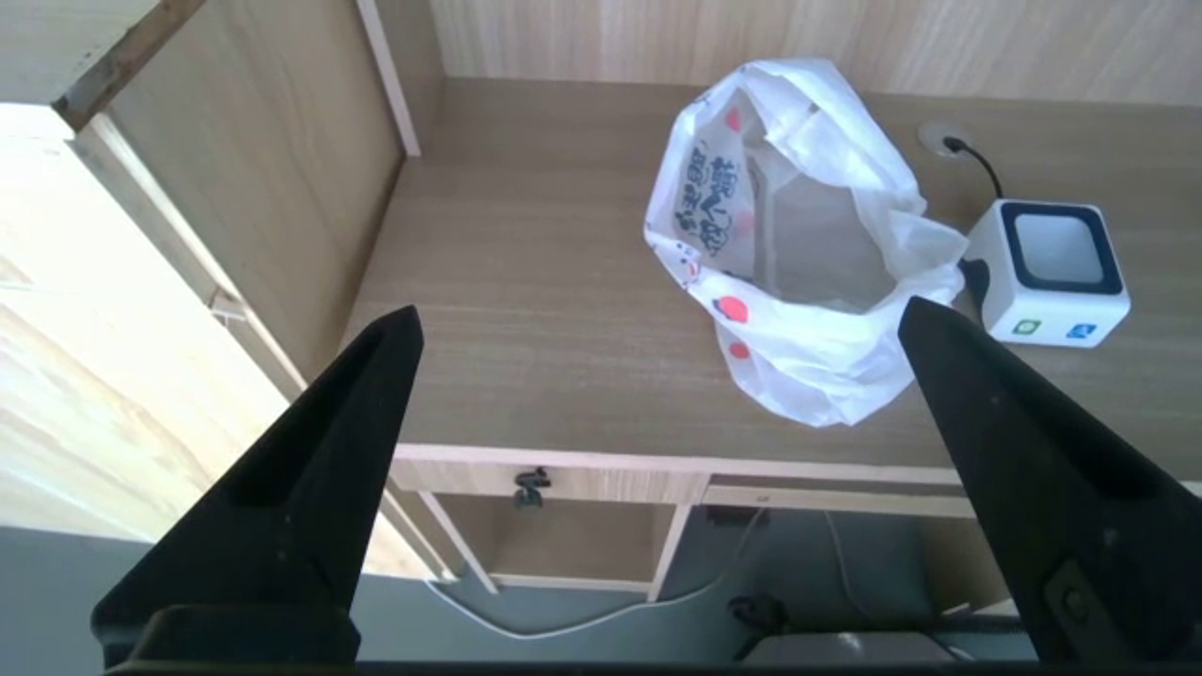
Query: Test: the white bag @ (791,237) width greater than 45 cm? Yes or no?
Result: no
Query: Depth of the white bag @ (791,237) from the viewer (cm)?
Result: about 59.6 cm
